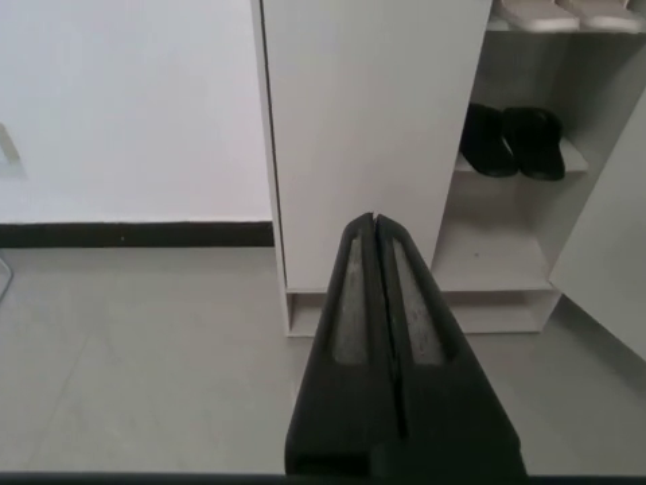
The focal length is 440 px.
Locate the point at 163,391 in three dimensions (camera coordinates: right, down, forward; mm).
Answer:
(-242, 226, 674)

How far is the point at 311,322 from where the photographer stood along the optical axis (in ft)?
2.416

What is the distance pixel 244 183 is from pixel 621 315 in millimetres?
632

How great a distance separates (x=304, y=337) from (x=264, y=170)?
0.991ft

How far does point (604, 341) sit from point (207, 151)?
767mm

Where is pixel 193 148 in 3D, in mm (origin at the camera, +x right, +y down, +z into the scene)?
(-222, -160, 766)

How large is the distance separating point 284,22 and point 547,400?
64.6 centimetres

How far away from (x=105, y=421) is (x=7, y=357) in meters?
0.221

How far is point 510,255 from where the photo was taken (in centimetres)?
72.5

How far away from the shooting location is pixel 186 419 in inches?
25.25

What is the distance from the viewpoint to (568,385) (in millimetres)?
687

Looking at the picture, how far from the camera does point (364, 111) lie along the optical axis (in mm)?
465

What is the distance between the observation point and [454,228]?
30.33 inches

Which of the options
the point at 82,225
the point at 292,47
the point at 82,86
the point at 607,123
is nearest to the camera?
the point at 292,47

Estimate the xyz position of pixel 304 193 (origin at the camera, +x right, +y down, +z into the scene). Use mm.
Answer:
(-22, -59, 530)

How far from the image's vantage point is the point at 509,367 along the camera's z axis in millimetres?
713

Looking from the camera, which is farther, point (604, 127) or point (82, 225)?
point (82, 225)

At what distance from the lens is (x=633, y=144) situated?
497 mm

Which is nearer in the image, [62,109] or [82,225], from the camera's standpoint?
[62,109]

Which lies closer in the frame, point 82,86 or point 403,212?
point 403,212

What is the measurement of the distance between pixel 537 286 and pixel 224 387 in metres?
0.511

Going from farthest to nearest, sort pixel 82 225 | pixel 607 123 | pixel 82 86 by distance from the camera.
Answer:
pixel 82 225
pixel 82 86
pixel 607 123

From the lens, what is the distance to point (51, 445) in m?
0.614
